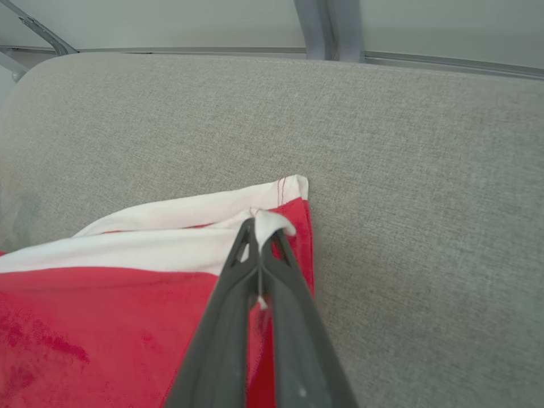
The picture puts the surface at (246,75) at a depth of 10 in.
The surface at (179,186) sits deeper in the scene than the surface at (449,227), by 3 in.
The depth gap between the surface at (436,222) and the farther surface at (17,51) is 35 in.
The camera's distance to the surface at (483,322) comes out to 5 in.
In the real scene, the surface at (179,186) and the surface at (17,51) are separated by 57 in, point to point.
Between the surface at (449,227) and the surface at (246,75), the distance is 8 in.
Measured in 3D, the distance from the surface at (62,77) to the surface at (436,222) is 19 in.
